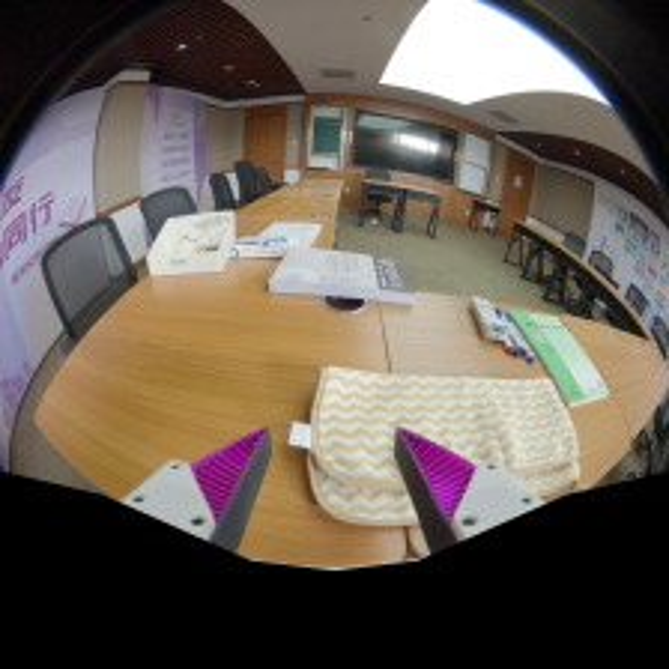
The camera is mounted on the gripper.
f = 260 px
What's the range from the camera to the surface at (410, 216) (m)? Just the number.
4.93
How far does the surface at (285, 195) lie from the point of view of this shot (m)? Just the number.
1.57
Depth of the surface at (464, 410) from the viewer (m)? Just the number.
0.27
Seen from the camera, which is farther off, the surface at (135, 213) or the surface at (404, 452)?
surface at (135, 213)
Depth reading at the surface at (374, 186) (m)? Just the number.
3.35
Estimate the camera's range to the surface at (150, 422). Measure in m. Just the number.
0.24
